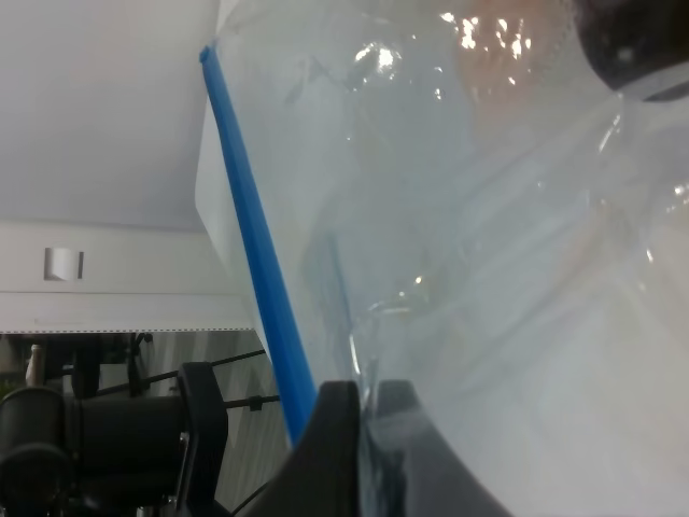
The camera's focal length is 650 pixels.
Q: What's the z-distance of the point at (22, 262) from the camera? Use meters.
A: 1.436 m
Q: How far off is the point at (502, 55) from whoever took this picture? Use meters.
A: 0.338 m
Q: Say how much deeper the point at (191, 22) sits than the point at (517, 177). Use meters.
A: 0.505 m
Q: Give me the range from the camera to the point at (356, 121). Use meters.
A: 0.436 m
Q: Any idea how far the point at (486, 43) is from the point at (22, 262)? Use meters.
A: 1.343 m
